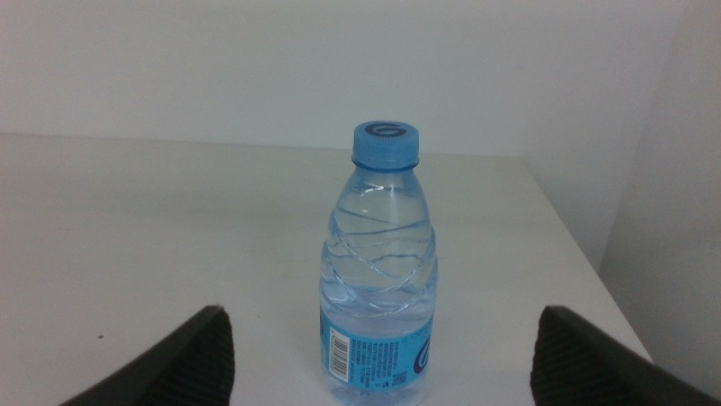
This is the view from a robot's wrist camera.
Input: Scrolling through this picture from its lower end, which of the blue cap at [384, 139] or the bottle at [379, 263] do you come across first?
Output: the bottle
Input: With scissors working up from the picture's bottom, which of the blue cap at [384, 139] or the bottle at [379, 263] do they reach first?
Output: the bottle
